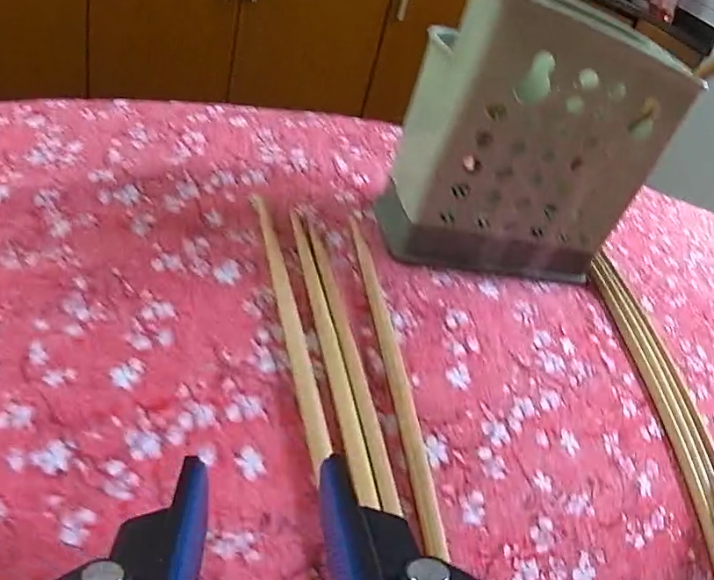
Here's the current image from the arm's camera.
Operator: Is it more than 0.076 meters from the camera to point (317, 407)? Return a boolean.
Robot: true
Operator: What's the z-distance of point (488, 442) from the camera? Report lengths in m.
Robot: That's 0.199 meters.
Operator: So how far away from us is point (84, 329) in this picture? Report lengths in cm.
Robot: 18.4 centimeters.
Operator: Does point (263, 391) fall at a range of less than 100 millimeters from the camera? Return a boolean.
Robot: false
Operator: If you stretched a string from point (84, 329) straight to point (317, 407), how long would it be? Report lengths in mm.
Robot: Somewhere around 92 millimeters.
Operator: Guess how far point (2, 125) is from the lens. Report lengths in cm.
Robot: About 27.3 centimeters.
